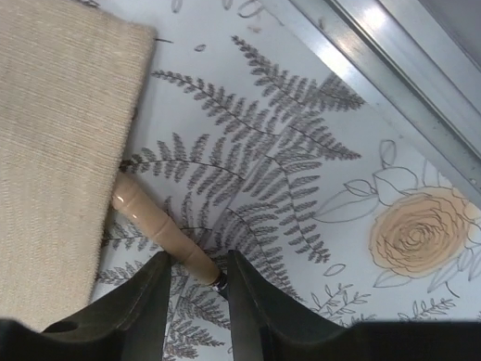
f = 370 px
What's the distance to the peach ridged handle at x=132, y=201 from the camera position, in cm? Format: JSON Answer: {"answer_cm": 13.6}
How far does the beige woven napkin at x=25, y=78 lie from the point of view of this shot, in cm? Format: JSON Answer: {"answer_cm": 12.2}
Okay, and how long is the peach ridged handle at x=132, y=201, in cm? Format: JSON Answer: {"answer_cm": 5.7}
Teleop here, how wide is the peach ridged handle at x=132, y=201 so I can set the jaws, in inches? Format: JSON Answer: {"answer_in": 0.4}
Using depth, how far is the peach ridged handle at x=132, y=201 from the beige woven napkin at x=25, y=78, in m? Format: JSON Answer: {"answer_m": 0.055}
